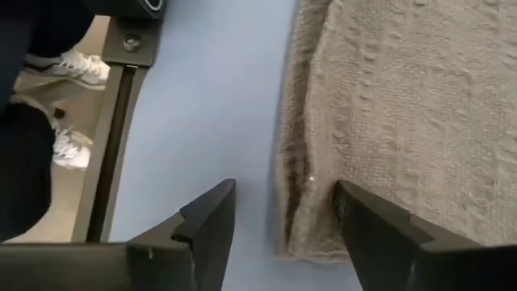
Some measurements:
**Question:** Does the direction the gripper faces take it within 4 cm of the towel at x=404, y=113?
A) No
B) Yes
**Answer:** A

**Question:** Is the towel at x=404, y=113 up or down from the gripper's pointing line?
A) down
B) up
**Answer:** B

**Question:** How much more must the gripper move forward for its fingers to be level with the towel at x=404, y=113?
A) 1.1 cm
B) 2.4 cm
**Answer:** B

